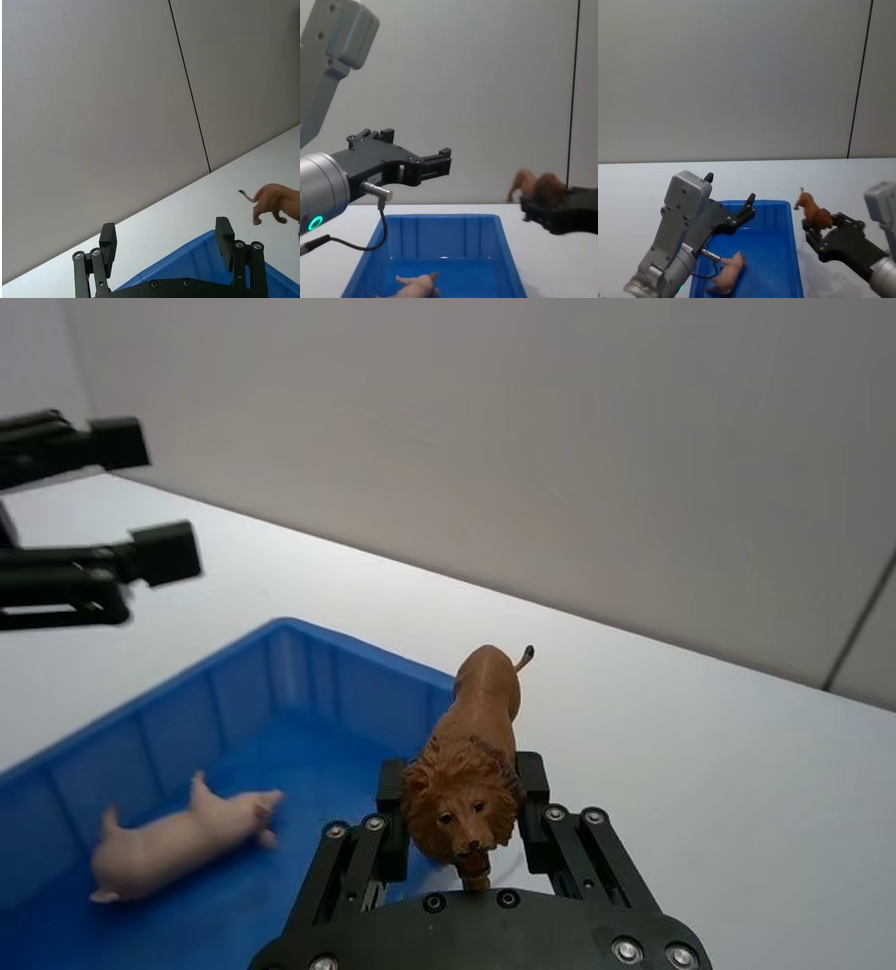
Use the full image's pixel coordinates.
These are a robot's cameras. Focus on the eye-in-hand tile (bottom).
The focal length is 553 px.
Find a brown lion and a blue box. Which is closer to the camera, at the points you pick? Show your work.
Brown lion: at (475, 762), depth ≈ 14.6 cm
Blue box: at (301, 668), depth ≈ 37.9 cm
Compare the depths: 14.6 < 37.9
Closer: brown lion
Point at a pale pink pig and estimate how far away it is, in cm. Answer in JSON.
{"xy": [176, 841], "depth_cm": 27.2}
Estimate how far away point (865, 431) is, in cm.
37.8
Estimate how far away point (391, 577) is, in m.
0.582
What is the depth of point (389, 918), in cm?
10.8
